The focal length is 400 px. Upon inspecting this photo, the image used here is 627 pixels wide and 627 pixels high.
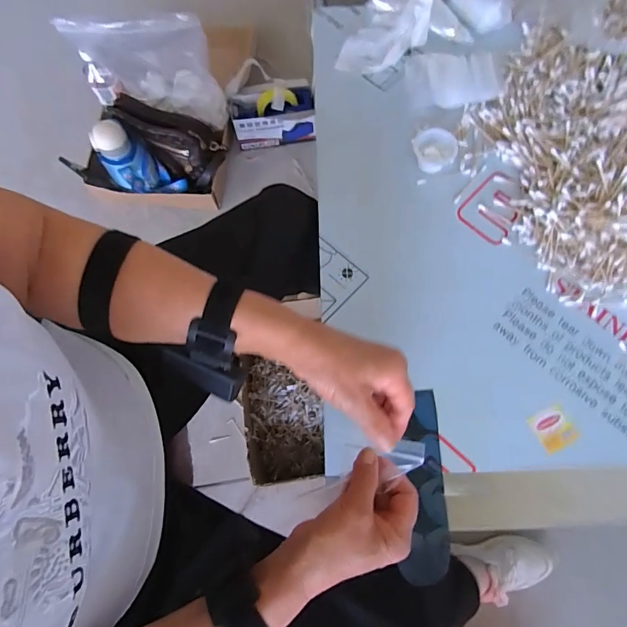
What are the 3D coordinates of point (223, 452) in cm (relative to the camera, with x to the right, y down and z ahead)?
(-19.6, 30.9, 86.8)

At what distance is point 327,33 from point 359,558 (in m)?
0.699

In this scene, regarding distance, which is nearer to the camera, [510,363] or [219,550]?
[219,550]

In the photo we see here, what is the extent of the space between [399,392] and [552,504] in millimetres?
234

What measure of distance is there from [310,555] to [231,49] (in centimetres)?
136.3

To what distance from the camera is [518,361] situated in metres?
0.453

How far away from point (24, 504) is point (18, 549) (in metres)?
0.018

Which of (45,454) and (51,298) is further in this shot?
(51,298)

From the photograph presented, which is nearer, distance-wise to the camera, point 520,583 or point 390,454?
point 390,454

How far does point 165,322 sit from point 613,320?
48.5 cm

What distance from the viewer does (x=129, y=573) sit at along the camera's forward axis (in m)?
0.303

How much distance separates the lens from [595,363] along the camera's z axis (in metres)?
0.445

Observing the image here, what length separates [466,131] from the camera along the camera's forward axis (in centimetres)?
55.2

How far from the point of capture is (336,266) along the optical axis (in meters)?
0.504

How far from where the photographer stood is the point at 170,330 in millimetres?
319

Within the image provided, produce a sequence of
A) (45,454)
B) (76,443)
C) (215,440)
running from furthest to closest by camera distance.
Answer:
(215,440) → (76,443) → (45,454)

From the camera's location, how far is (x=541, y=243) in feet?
1.596

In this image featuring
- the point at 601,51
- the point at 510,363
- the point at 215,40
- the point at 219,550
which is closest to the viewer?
the point at 219,550

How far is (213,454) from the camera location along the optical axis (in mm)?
866

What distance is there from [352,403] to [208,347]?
0.384 ft

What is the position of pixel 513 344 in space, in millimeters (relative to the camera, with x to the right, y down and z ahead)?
(233, 38, 460)

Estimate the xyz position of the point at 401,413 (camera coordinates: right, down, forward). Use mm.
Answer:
(74, 85, 329)

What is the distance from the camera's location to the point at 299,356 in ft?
0.961
